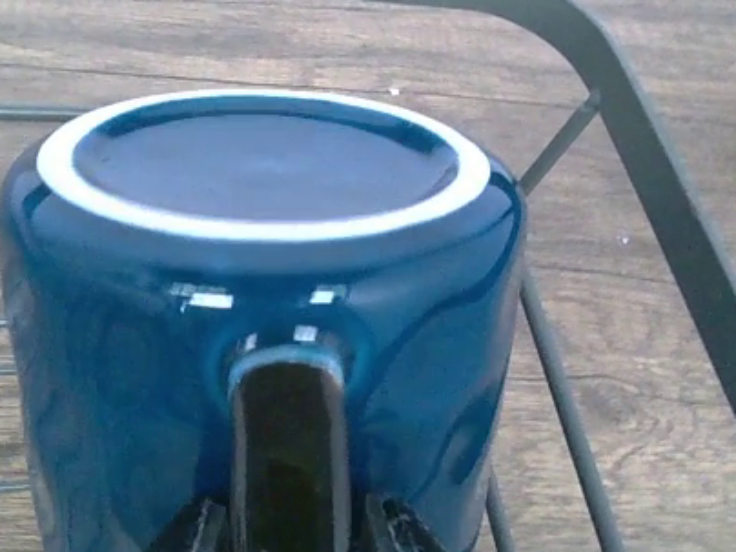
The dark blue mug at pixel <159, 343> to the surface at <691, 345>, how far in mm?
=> 215
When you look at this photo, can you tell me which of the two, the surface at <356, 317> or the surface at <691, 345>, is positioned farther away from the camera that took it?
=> surface at <691, 345>
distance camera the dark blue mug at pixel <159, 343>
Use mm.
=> 94
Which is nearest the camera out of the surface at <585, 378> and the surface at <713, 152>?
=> surface at <585, 378>
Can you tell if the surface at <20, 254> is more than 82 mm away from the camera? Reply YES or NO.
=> YES
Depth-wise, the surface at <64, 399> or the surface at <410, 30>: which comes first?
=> surface at <64, 399>
